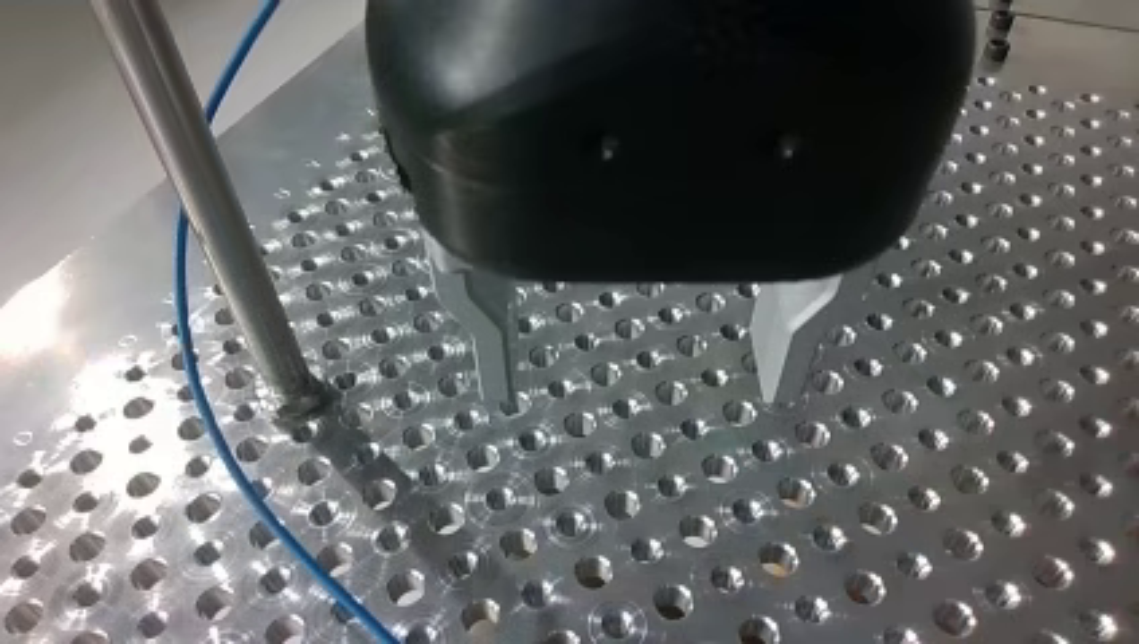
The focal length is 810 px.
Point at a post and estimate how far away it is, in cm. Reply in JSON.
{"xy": [135, 30], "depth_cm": 15.2}
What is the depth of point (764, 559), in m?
0.202
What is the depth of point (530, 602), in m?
0.193
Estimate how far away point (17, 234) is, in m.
0.295
